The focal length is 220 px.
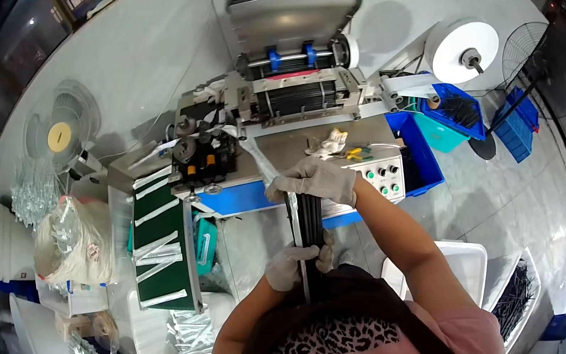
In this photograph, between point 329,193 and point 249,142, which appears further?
point 249,142

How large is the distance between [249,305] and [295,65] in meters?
0.643

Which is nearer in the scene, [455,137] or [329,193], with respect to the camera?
[329,193]

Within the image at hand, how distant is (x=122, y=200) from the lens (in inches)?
42.52

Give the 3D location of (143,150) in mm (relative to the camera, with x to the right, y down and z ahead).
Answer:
(-607, -117, 807)

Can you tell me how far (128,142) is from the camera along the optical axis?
119.6cm

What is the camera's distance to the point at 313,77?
2.000 feet

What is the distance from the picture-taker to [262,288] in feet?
1.171

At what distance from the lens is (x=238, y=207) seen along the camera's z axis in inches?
54.05

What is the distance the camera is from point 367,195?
0.306m

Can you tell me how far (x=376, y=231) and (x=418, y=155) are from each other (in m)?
1.191

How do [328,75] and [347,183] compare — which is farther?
[328,75]

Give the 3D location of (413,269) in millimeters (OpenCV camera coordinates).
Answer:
(206, 145, 278)

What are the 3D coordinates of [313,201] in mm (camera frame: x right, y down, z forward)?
(48, 39, 344)

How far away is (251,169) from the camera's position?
2.660 ft

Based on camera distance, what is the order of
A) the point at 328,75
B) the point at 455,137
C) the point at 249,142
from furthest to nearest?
the point at 455,137 → the point at 249,142 → the point at 328,75

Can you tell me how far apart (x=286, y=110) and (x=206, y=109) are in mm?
418

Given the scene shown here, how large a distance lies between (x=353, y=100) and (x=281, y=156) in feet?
1.092

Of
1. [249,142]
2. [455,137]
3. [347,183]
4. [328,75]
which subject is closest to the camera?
[347,183]

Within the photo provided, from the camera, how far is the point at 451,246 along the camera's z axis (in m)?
0.687

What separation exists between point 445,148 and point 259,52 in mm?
1435

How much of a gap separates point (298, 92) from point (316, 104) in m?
0.079

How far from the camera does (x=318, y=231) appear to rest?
13.53 inches
